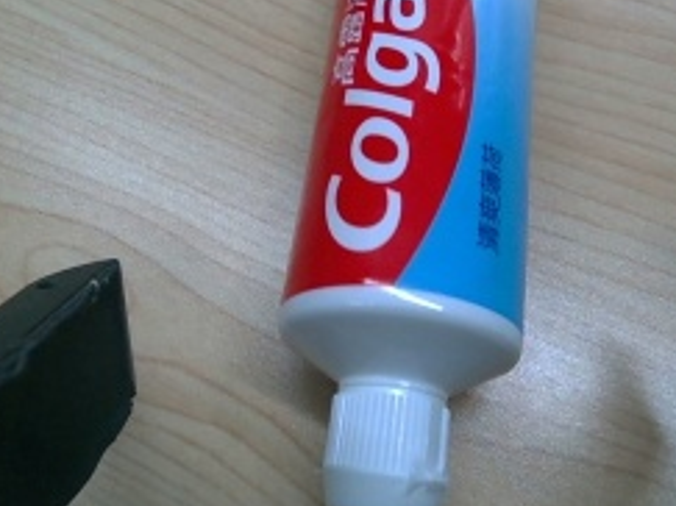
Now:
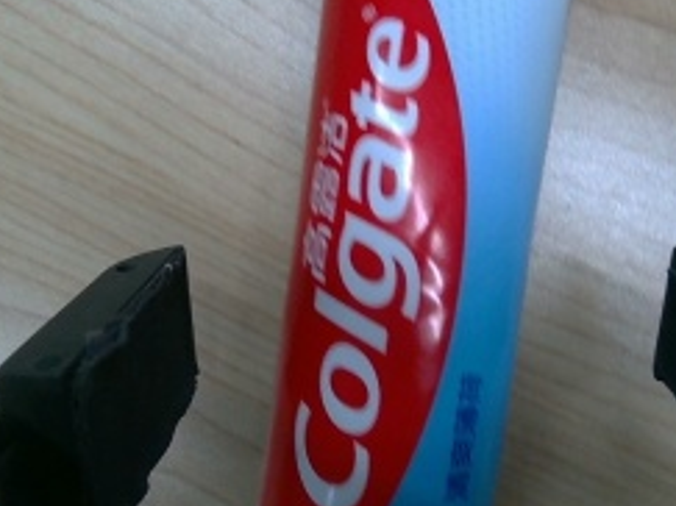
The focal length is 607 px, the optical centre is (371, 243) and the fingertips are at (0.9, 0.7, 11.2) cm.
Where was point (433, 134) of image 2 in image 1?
out of view
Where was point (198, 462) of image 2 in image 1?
[203, 351]
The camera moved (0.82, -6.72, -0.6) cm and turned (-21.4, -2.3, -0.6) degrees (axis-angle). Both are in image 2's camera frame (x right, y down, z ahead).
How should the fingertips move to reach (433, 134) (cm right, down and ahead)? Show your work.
Same point in image 1: out of view, so can't triangulate
Depth by eye: about 8.8 cm
Right of the camera = (x - centre x) * depth / focal length = (433 - 371) * 8.8 / 607 = 0.9 cm
Down from the camera = (y - centre y) * depth / focal length = (134 - 243) * 8.8 / 607 = -1.6 cm
Offset = (right, down, depth) - fingertips = (0.9, -1.6, 8.8) - (0.9, 0.7, 11.2) = (0.0, -2.3, -2.4) cm
Between the fingers? no
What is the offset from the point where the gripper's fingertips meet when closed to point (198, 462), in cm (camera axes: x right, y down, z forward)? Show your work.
Same point in image 1: (203, 351)
Lens distortion: small
Without the rotation = (203, 351) rotated by (21.4, 2.3, 0.6) degrees = (229, 120)
Disparity in y = 120 - 462 = -342 px
Pixels from centre = 120 - 243 = -123 px
Depth = (focal length * move down - pixels from centre * move ahead) / disparity = (607 * (-6.72) - (-123) * (-0.6)) / (-342) = (-4079.04 - 73.8) / (-342) = -4152.84 / (-342) = 12.1 cm
Right of the camera = (x - centre x) * depth / focal length = (198 - 371) * 12.1 / 607 = -3.4 cm
Down from the camera = (y - centre y) * depth / focal length = (462 - 243) * 12.1 / 607 = 4.4 cm
Offset = (right, down, depth) - fingertips = (-3.4, 4.4, 12.1) - (0.9, 0.7, 11.2) = (-4.3, 3.7, 0.9) cm
Between the fingers? no
